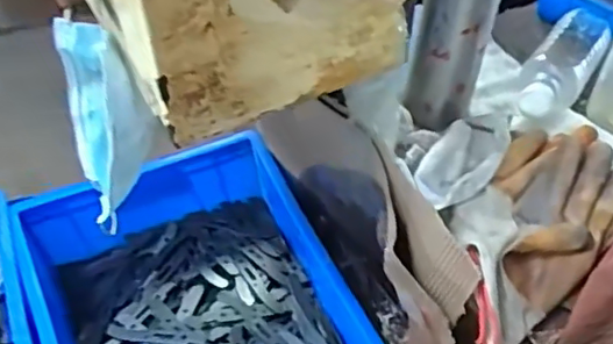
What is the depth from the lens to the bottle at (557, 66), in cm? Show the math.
Opposite edges: (592, 15), (526, 119)
Physical size across the view ≈ 13.5 cm
Size in the image = √((592 - 526)² + (119 - 15)²) = 123 px
Focal length ≈ 690 px
Distance = focal length · physical size / size in the image = 690 · 13.5 / 123 = 75.7 cm
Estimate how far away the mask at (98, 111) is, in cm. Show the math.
Opposite edges: (70, 16), (114, 233)
Physical size across the view ≈ 18.0 cm
Size in the image = √((114 - 70)² + (233 - 16)²) = 221 px
Distance = focal length · physical size / size in the image = 690 · 18.0 / 221 = 56.2 cm
